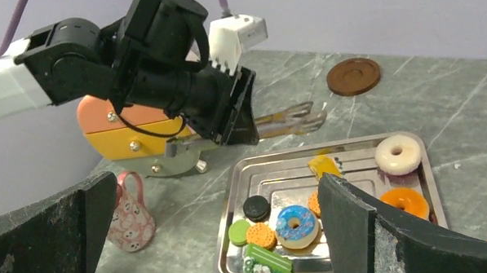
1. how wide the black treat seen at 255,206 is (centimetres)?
5 centimetres
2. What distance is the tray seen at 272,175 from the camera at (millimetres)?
670 millimetres
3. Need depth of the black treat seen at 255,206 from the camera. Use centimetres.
62 centimetres
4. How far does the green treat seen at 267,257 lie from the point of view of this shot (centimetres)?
53 centimetres
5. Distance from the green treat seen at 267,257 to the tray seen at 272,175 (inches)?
7 inches
